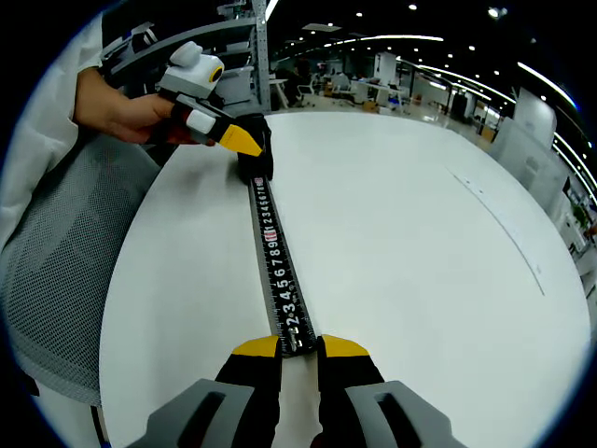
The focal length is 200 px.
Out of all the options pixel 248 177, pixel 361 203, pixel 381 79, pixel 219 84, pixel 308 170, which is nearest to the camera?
pixel 361 203

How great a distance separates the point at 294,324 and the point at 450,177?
0.349 meters

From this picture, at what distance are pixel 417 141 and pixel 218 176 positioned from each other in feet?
1.520

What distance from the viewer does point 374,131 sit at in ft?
1.427

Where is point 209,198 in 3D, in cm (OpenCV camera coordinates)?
(-12.4, -5.1, 24.3)

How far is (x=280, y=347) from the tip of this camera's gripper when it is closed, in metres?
0.036

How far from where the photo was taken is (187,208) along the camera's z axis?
22.8 centimetres

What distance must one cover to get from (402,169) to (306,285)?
257 millimetres

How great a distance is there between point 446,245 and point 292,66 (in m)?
5.949

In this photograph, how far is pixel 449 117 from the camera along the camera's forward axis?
137.96 inches

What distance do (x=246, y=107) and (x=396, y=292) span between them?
4.001ft

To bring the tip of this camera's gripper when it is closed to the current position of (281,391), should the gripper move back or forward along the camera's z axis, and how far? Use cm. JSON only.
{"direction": "back", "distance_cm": 2.6}

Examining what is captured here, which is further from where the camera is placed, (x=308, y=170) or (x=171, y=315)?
(x=308, y=170)

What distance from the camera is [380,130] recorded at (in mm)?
444

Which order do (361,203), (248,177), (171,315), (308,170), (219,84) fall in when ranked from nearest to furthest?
(171,315), (361,203), (248,177), (308,170), (219,84)

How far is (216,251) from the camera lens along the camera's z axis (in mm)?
174

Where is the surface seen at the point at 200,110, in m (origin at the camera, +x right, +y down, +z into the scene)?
(-0.119, -0.147, 0.176)

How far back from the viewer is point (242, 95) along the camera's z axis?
3.426ft

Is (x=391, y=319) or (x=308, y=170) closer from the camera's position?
(x=391, y=319)

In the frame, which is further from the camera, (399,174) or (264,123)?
(399,174)

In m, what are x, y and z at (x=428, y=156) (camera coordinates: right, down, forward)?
(0.268, -0.168, 0.331)

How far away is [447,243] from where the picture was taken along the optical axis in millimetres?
176

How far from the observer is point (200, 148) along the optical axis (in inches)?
15.15

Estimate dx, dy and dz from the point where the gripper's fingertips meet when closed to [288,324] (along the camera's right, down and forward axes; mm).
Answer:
(-12, -6, -10)

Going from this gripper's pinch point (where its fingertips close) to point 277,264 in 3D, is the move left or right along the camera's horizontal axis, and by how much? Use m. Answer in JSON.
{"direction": "left", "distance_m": 0.024}

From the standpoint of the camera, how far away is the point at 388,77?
3.589 metres

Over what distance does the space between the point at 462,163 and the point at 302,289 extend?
45.9 cm
